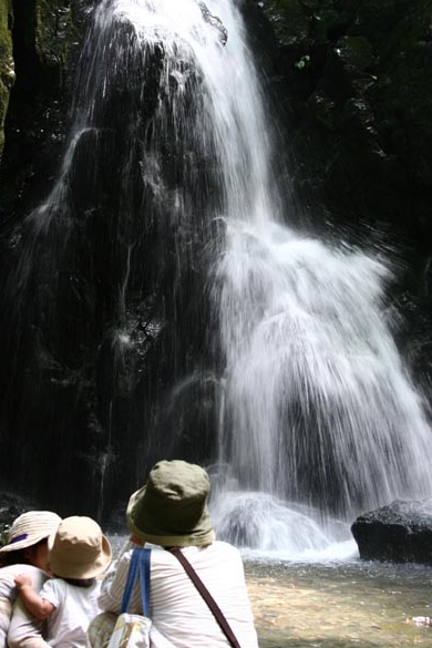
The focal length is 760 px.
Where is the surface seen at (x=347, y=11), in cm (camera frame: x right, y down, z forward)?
(328, -780, 1913)

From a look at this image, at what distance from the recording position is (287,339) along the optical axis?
13.6 m

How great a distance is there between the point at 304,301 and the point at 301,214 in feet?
11.3

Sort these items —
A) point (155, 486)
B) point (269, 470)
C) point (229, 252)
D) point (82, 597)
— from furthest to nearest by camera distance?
point (229, 252) → point (269, 470) → point (82, 597) → point (155, 486)

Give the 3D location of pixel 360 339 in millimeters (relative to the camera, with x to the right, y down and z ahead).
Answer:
(2656, 285, 14105)

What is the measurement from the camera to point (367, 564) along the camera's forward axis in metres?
9.29

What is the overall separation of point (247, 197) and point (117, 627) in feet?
48.3

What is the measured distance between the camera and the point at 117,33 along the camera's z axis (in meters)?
16.0

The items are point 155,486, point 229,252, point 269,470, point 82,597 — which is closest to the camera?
point 155,486

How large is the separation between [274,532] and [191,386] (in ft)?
12.0

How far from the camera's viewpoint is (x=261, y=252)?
15076mm

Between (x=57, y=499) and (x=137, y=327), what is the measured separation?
3375mm

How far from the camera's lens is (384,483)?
40.6ft

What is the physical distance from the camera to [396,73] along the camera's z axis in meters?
16.4

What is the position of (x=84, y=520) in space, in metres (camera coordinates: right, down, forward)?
(-0.56, 0.84, 3.26)

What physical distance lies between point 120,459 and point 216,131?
7.50 metres

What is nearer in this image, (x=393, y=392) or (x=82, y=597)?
(x=82, y=597)

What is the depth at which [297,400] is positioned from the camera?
12836mm

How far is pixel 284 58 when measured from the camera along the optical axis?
1876 cm

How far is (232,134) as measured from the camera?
17.0 meters

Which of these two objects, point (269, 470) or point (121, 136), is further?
point (121, 136)

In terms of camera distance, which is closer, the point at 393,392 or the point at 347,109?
the point at 393,392

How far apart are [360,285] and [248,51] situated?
7384 millimetres
